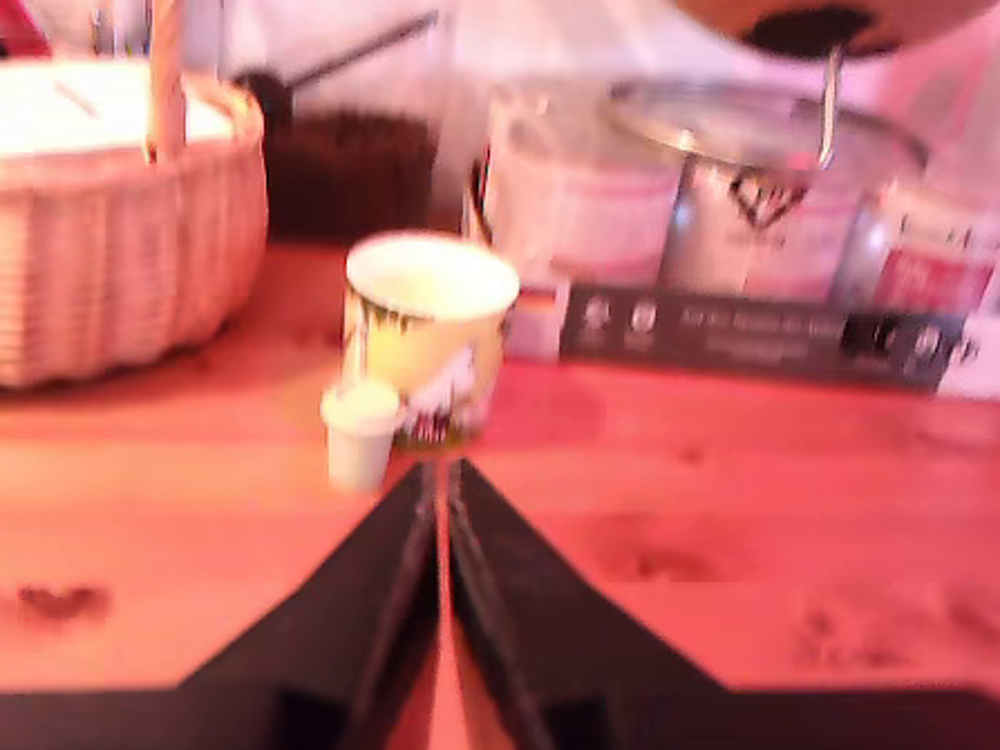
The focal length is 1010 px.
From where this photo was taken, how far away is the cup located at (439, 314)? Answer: I'd estimate 44 centimetres.
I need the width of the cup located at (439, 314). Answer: Close to 7 centimetres.
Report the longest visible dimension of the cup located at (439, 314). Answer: Maybe 11 centimetres.
